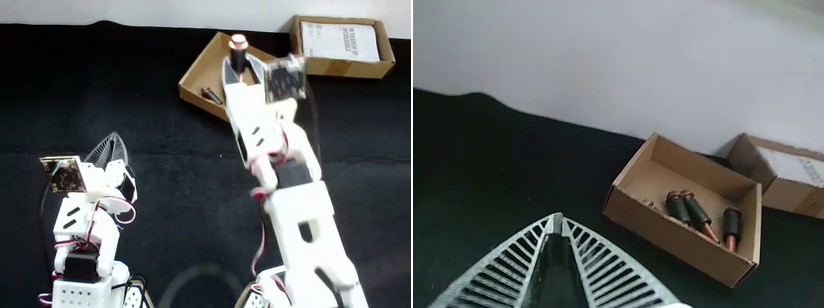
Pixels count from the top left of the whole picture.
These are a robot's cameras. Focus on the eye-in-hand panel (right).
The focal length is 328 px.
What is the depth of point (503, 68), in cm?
42.4
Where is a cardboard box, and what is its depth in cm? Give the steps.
Position in the image: (680, 249)
Opposite edges: (625, 167), (759, 243)
Size in pixels = sqrt((759 - 625)**2 + (243 - 167)**2) = 154 px
Real size ~ 15.6 cm
Distance from the camera = focal length * real size / size in pixels = 328 * 15.6 / 154 = 33.2 cm
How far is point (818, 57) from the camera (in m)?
0.44
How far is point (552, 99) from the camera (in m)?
0.46
